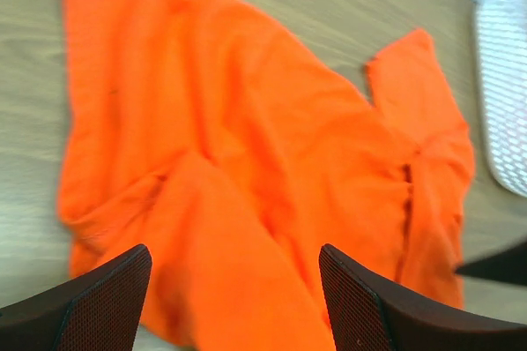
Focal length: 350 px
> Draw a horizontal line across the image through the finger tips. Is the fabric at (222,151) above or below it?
above
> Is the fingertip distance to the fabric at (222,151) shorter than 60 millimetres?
no
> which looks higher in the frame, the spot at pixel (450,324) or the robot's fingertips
the robot's fingertips
